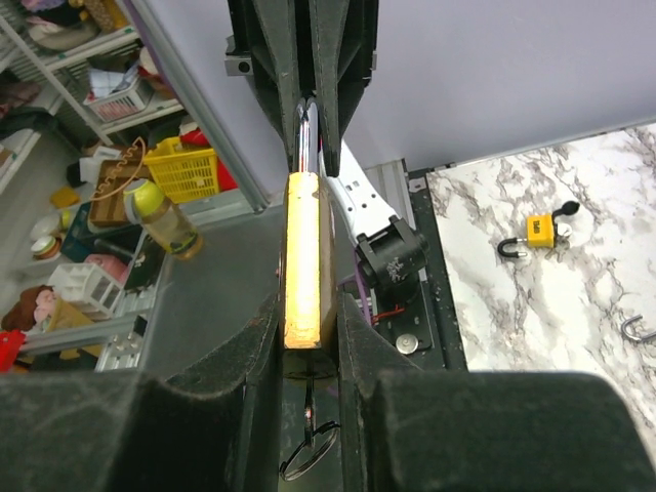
Query: How far off is pixel (68, 119) from whoever took this picture? Measure in centimetres. Don't use digits.
Result: two hundred twenty-nine centimetres
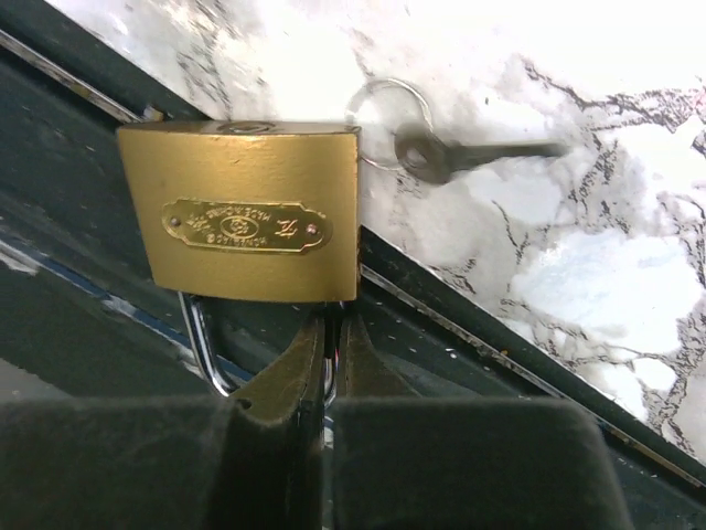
Query: How far off is pixel (445, 241) from whoever took this picture? Measure in centimetres. Don't use digits.
Result: thirteen centimetres
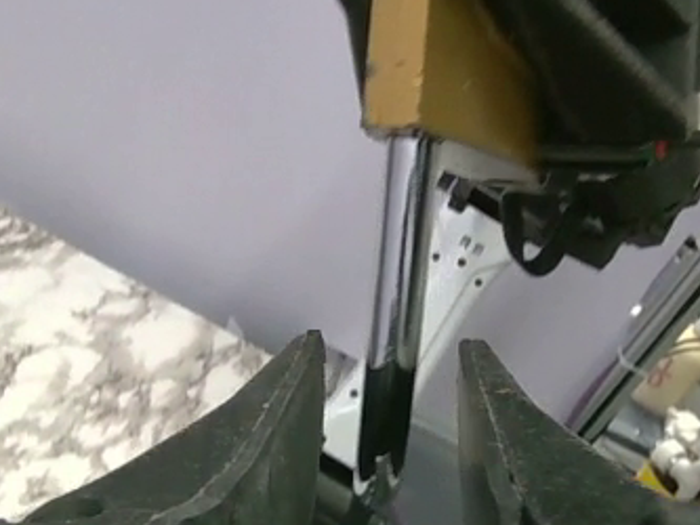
Query: How far off is pixel (534, 301) from whoever took this picture? Measure in centimetres. Don't use digits.
Result: eighty-three centimetres
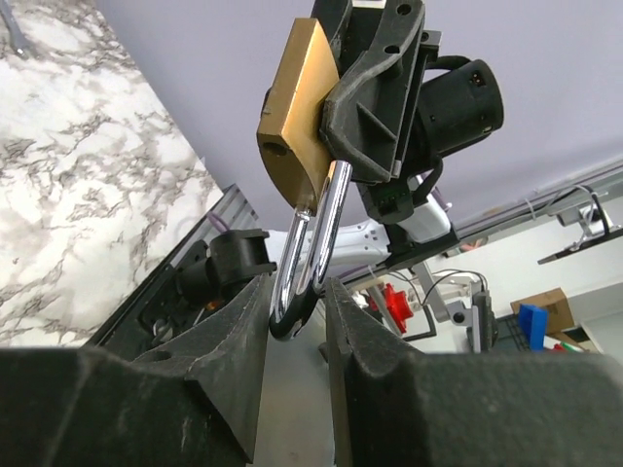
Query: How far off is pixel (288, 290) from whoever took this picture? Measure in centimetres. Don't use digits.
Result: fifteen centimetres
